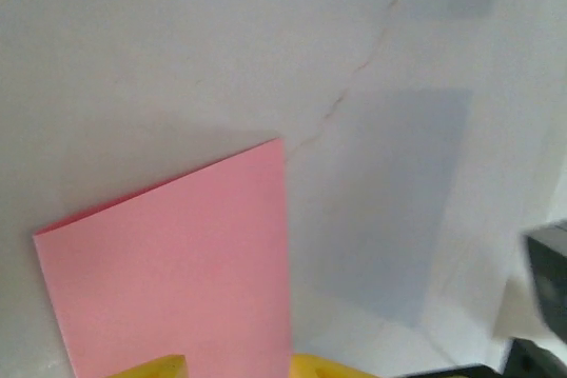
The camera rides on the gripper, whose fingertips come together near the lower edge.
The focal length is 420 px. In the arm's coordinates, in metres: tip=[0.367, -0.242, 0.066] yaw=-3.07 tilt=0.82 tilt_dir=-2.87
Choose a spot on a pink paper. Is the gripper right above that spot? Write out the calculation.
Pink paper: pixel (174, 269)
Where the gripper would land: (123, 306)
Error right in the picture ≈ 0.020 m
Error up in the picture ≈ 0.007 m
Picture right, in the arm's axes = (cos(yaw), sin(yaw)) = (cos(-3.07), sin(-3.07)) = (-0.997, -0.072)
Picture up, in the arm's axes = (-sin(yaw), cos(yaw)) = (0.072, -0.997)
Move = error right × picture right + error up × picture up = 0.020 × (-0.997, -0.072) + 0.007 × (0.072, -0.997) = (-0.019, -0.008) m
Goal = tip + move = (0.367, -0.242) + (-0.019, -0.008) = (0.348, -0.250) m
Distance to move = √((-0.019)² + (-0.008)²) = 0.021 m
Lined up (within 0.02 m)? 0.021 ≥ 0.02, so no
